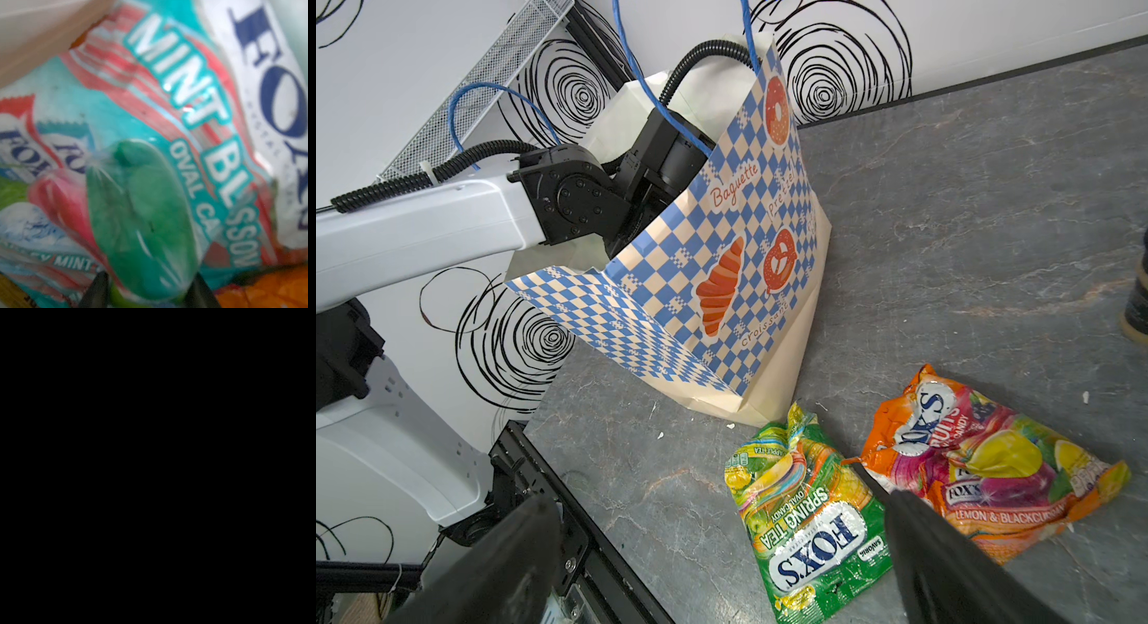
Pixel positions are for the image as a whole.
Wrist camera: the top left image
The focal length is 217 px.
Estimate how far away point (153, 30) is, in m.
0.06
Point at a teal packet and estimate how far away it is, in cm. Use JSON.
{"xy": [176, 111], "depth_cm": 6.0}
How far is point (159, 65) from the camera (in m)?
0.06
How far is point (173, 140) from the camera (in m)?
0.06
